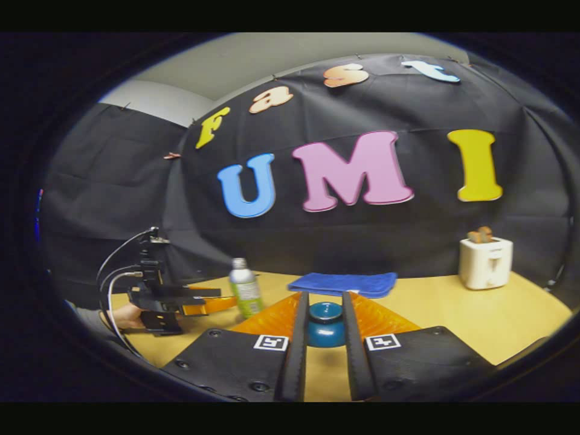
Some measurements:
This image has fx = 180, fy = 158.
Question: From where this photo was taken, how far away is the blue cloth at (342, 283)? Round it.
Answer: Maybe 0.53 m.

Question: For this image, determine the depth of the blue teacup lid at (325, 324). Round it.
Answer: It's 0.10 m away.

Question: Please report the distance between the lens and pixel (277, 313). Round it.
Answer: About 0.10 m.

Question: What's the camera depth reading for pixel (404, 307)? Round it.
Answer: The camera is 0.31 m from pixel (404, 307).

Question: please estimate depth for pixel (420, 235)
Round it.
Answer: It's 0.43 m away.

